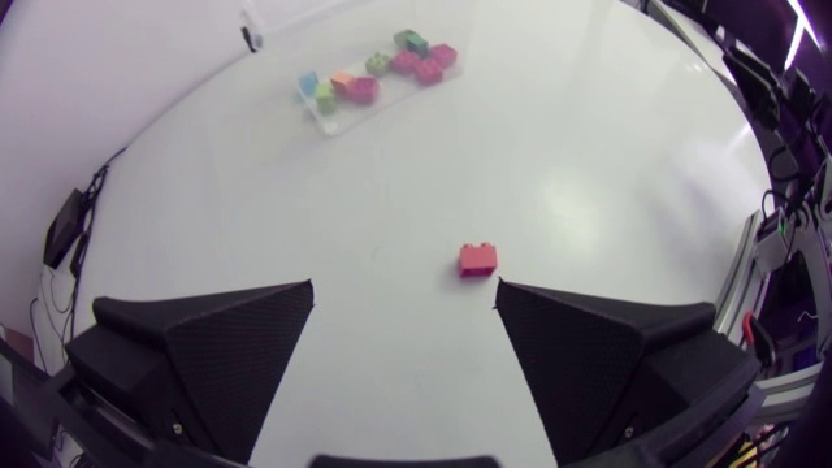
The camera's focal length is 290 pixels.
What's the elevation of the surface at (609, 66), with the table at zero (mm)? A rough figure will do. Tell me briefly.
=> It's 0mm up.
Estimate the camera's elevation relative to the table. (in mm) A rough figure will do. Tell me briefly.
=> It's 273mm up.
